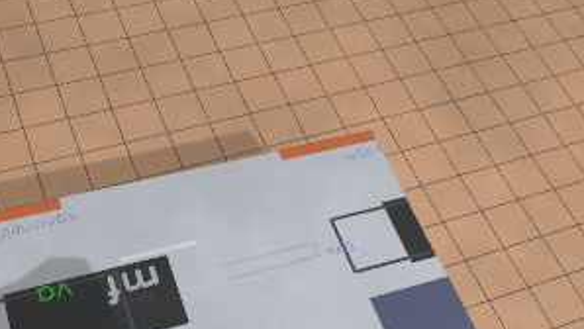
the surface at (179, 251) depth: 22.7 cm.
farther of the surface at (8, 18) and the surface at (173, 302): The surface at (8, 18).
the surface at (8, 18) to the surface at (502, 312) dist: 23.7 cm.
